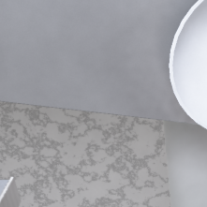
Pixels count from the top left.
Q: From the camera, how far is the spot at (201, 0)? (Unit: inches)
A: Roughly 10.8 inches
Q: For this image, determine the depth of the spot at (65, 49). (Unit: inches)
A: Roughly 13.5 inches
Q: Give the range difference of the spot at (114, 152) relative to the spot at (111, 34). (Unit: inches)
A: Roughly 37.0 inches
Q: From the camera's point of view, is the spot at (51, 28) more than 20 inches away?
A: No
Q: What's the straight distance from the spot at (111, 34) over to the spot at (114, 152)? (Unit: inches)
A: Roughly 38.1 inches
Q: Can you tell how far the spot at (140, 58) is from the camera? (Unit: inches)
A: Roughly 13.3 inches
